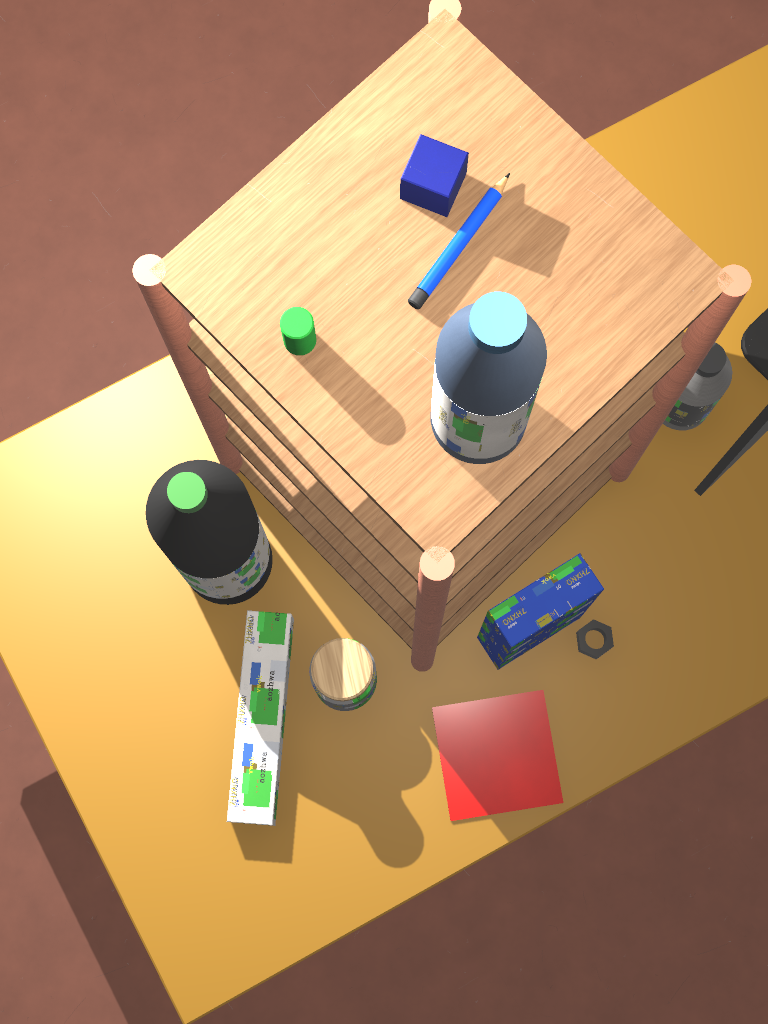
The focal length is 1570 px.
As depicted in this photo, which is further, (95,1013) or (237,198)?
(95,1013)

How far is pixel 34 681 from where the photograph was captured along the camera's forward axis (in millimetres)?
1505

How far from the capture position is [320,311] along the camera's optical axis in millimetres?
1016

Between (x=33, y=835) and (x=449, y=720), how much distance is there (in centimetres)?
88.2

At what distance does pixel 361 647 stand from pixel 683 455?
387 mm

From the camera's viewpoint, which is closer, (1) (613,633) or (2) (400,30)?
(1) (613,633)

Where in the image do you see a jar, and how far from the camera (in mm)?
[343, 674], 1407 mm

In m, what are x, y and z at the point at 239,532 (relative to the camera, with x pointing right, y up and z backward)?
(-0.119, -0.017, -1.290)

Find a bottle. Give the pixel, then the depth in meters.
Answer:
[210,531], 1.266 meters

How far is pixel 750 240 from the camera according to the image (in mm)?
1593

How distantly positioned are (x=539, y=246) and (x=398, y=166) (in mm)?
108

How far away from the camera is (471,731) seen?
1489 millimetres

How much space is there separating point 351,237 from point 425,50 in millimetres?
142

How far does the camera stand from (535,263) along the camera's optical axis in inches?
40.22

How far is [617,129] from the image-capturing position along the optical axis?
161.9 centimetres

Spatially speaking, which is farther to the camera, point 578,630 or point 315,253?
point 578,630

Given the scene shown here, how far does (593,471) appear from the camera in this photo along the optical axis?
1.399 m

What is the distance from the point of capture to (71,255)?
2.315 meters

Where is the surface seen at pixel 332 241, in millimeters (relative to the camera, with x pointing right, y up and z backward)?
(-34, 177, -1026)
